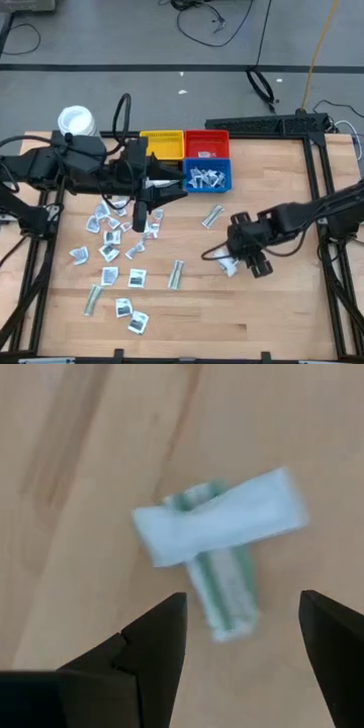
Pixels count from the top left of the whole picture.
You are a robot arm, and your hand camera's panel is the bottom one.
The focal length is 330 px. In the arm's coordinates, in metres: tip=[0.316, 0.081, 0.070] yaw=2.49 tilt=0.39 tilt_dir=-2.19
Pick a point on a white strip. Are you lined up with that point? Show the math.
White strip: at (220, 515)
Where the gripper would land: (231, 585)
Gap right in the picture ≈ -0.006 m
Gap up in the picture ≈ 0.038 m
Picture right, in the arm's axes = (cos(yaw), sin(yaw)) = (cos(2.49), sin(2.49)) = (-0.795, 0.606)
Picture up, in the arm's axes = (-sin(yaw), cos(yaw)) = (-0.606, -0.795)
Move = gap right × picture right + gap up × picture up = -0.006 × (-0.795, 0.606) + 0.038 × (-0.606, -0.795) = (-0.018, -0.034) m
Goal = tip + move = (0.316, 0.081) + (-0.018, -0.034) = (0.298, 0.047) m
Length of the move = √((-0.018)² + (-0.034)²) = 0.038 m
Lined up (within 0.02 m)? 0.038 ≥ 0.02, so no
